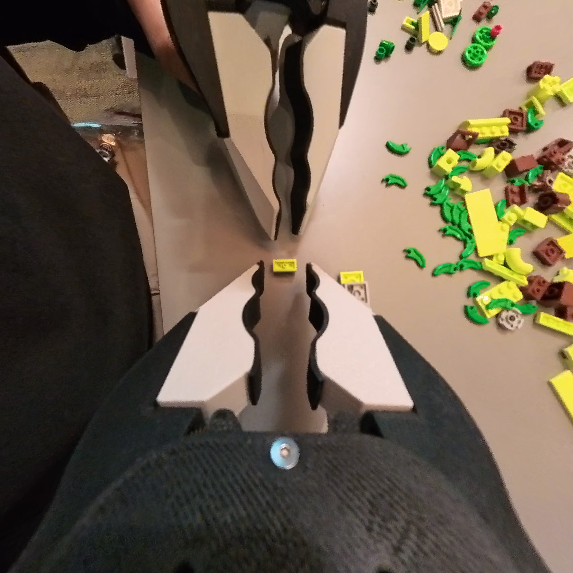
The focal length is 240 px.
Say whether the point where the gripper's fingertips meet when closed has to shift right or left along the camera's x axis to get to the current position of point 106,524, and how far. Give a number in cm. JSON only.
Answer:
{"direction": "left", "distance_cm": 3.1}

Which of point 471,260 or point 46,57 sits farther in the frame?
point 46,57

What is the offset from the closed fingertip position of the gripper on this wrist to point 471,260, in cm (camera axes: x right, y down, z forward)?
(13.6, -0.5, 2.4)

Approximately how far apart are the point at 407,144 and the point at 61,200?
0.230 metres

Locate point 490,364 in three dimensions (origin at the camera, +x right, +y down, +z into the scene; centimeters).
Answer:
(14.5, 5.6, 17.1)

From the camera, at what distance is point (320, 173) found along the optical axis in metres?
0.141

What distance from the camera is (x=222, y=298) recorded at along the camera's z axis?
10.1 cm

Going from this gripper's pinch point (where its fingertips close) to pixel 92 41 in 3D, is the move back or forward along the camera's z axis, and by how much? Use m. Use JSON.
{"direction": "forward", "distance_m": 0.037}

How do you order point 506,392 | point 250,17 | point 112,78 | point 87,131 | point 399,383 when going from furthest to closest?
point 112,78, point 87,131, point 506,392, point 250,17, point 399,383

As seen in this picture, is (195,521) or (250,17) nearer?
(195,521)

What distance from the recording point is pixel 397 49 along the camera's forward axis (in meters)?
0.196

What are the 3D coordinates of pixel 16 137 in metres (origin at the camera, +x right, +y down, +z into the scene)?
(-0.135, -0.075, 0.120)

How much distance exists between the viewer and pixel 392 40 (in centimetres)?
19.7

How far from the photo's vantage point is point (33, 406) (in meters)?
0.112

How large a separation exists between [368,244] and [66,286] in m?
0.185

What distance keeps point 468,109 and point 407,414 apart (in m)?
0.248

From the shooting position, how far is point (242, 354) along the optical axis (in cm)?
7.6

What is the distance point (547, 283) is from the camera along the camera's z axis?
0.171m

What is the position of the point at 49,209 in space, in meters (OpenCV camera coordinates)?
(-0.123, -0.040, 0.124)

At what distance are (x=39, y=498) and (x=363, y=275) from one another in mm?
214

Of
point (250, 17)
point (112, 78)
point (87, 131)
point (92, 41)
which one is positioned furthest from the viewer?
point (112, 78)

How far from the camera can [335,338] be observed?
83 millimetres

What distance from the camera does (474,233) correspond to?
17.9 centimetres

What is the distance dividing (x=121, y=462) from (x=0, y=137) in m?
0.163

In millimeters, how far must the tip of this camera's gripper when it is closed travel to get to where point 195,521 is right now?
125

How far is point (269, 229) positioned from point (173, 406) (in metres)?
0.113

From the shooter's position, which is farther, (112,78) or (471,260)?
(112,78)
